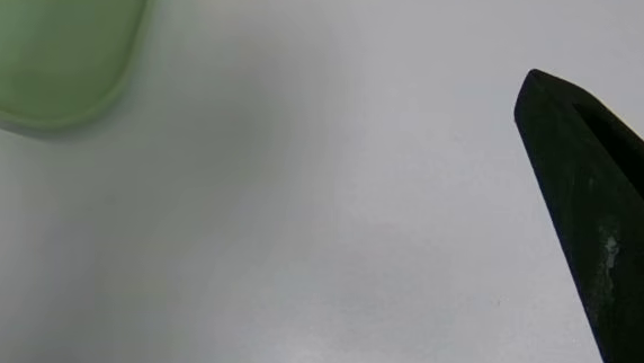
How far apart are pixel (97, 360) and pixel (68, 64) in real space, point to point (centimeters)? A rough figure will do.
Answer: 11 cm.
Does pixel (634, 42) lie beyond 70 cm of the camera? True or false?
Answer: False.
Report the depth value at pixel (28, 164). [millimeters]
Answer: 268 mm.
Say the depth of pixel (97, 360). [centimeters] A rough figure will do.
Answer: 27 cm.
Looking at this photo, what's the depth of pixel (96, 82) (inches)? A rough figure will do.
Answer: 11 in.
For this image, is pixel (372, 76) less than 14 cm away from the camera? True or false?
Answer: False.
